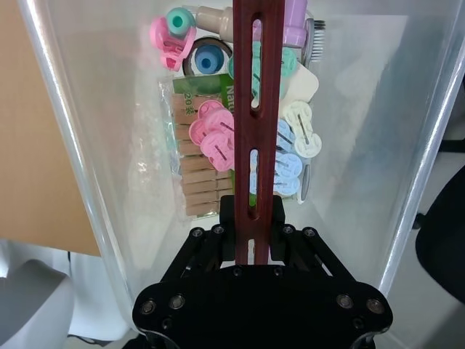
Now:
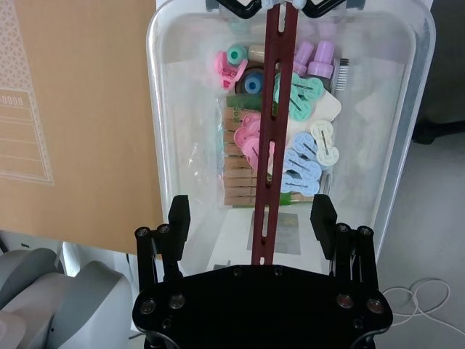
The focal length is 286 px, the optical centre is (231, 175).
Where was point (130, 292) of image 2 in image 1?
[72, 293]
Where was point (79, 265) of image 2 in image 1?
[8, 264]
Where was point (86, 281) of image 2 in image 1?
[25, 282]
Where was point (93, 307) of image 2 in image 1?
[31, 310]
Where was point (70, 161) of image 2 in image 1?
[17, 150]
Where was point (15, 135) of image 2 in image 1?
out of view
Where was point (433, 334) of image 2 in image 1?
hidden
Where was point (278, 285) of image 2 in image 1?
on the gripper
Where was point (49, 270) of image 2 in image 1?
out of view
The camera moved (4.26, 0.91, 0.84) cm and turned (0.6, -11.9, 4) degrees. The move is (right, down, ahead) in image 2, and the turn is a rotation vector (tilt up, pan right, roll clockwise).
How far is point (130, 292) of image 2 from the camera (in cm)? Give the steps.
Same point in image 1: (72, 293)
Lens distortion: small
With the camera's turn undone = (72, 293) rotated by (-0.6, 11.9, -4) degrees = (150, 295)
Parallax in x = 150 - 130 = 20 px
Pixels from centre = 150 - 231 = -81 px
Depth = (focal length × move right - pixels from centre × move ahead) / parallax = (286 × 4.26 - (-81) × 0.84) / 20 = (1218.36 - (-68.04)) / 20 = 1286.4 / 20 = 64.3 cm
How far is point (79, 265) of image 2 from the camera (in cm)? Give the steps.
Same point in image 1: (8, 264)
Lens distortion: small
With the camera's turn undone = (8, 264) rotated by (-0.6, 11.9, -4) degrees = (96, 268)
Parallax in x = 96 - 79 = 17 px
Pixels from centre = 96 - 231 = -135 px
Depth = (focal length × move right - pixels from centre × move ahead) / parallax = (286 × 4.26 - (-135) × 0.84) / 17 = (1218.36 - (-113.4)) / 17 = 1331.76 / 17 = 78.3 cm
